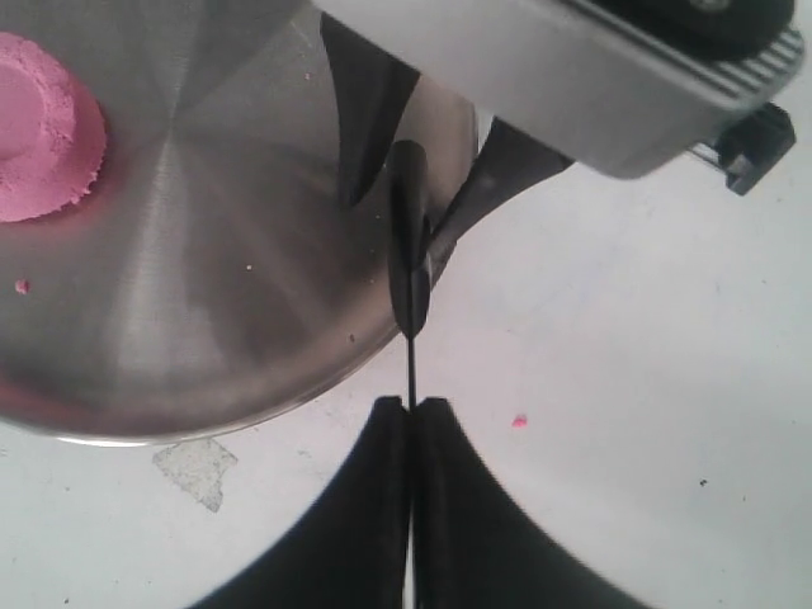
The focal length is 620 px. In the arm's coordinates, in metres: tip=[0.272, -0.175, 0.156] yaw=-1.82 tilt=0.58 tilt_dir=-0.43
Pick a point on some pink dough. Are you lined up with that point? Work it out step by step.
Pink dough: at (52, 123)
Where the gripper would land: (369, 424)
Error right in the image ≈ -0.118 m
Error up in the image ≈ 0.107 m
Image right, in the arm's axes = (cos(yaw), sin(yaw)) = (cos(-1.82), sin(-1.82)) = (-0.247, -0.969)
Image up, in the arm's axes = (-sin(yaw), cos(yaw)) = (0.969, -0.247)
Move = error right × image right + error up × image up = -0.118 × (-0.247, -0.969) + 0.107 × (0.969, -0.247) = (0.133, 0.088) m
Goal = tip + move = (0.272, -0.175) + (0.133, 0.088) = (0.405, -0.087) m
Length of the move = √(0.133² + 0.088²) = 0.159 m
Lined up (within 0.02 m)? 0.159 ≥ 0.02, so no
